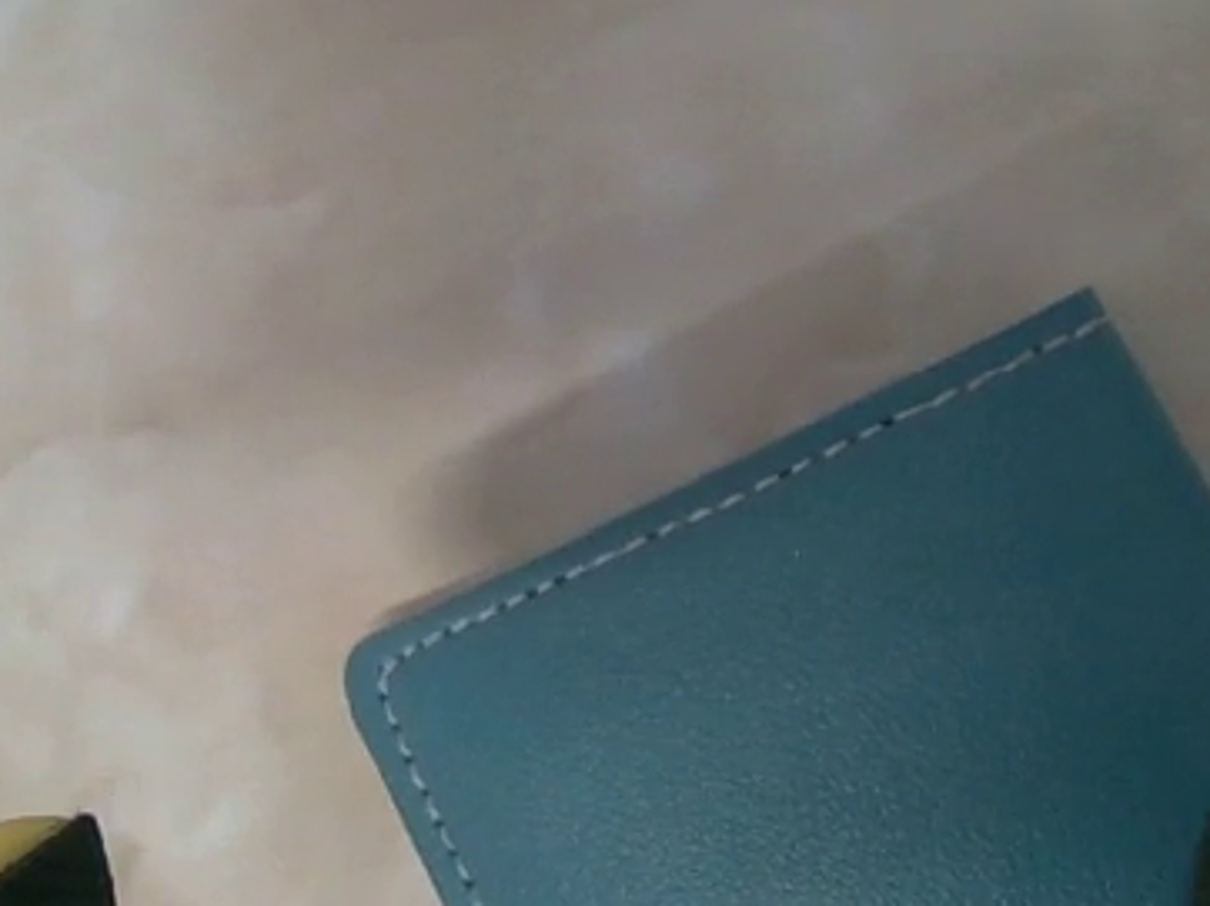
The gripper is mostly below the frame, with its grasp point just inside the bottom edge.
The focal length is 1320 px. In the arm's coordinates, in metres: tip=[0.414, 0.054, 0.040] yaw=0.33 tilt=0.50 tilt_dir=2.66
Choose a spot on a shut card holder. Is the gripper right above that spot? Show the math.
Shut card holder: pixel (847, 707)
Going straight down, the gripper lands at: (708, 813)
Offset right in the picture ~ 0.011 m
Offset up in the picture ~ 0.009 m
Picture right, in the arm's axes = (cos(yaw), sin(yaw)) = (cos(0.33), sin(0.33)) = (0.946, 0.324)
Picture up, in the arm's axes = (-sin(yaw), cos(yaw)) = (-0.324, 0.946)
Move = offset right * picture right + offset up * picture up = 0.011 * (0.946, 0.324) + 0.009 * (-0.324, 0.946) = (0.007, 0.012) m
New position = tip + move = (0.414, 0.054) + (0.007, 0.012) = (0.421, 0.066) m
Distance to move = sqrt(0.007**2 + 0.012**2) = 0.014 m
Lined up (within 0.02 m)? 0.014 < 0.02, so yes
